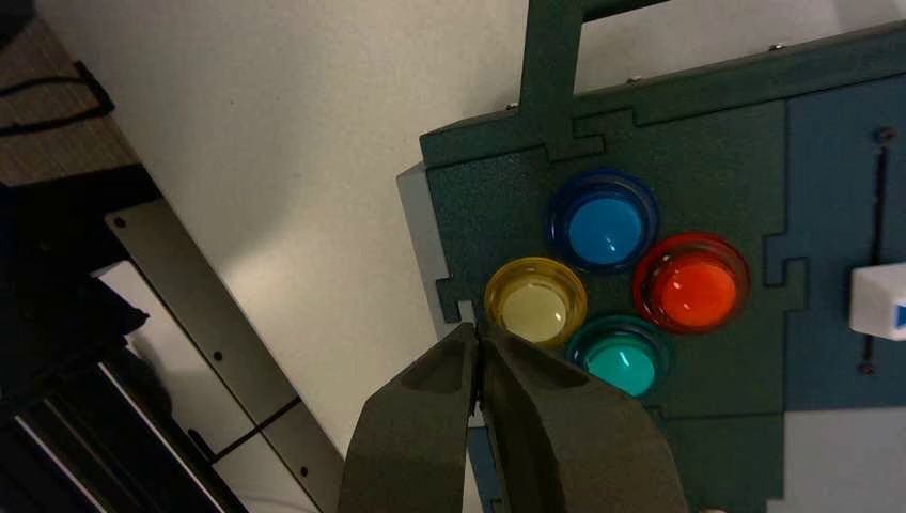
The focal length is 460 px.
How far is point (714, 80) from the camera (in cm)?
11.8
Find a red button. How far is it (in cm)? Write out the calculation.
Position in the image: (690, 283)
Edge pixels: (691, 233), (691, 332)
Size in the image = 332 - 233 = 99 px
Physical size ≈ 3.0 cm
Distance = focal length × physical size / size in the image = 460 × 3.0 / 99 = 13.9 cm
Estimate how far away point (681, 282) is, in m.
0.129
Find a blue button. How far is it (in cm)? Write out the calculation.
Position in the image: (605, 223)
Edge pixels: (568, 231), (642, 231)
Size in the image = 642 - 568 = 74 px
Physical size ≈ 2.0 cm
Distance = focal length × physical size / size in the image = 460 × 2.0 / 74 = 12.4 cm
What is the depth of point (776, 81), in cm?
11.6
